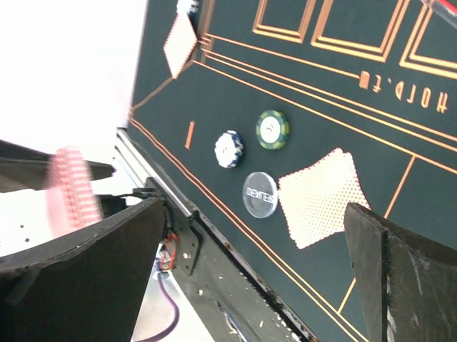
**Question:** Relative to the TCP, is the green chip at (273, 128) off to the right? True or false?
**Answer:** true

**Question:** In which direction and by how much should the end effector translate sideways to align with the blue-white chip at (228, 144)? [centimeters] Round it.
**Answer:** left by 4

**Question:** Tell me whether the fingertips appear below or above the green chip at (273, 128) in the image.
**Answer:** below

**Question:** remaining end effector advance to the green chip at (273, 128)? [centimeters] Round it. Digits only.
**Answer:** 15

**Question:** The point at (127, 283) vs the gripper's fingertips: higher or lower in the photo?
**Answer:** lower

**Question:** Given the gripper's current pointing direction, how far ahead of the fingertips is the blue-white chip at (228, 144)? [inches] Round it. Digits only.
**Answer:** 7

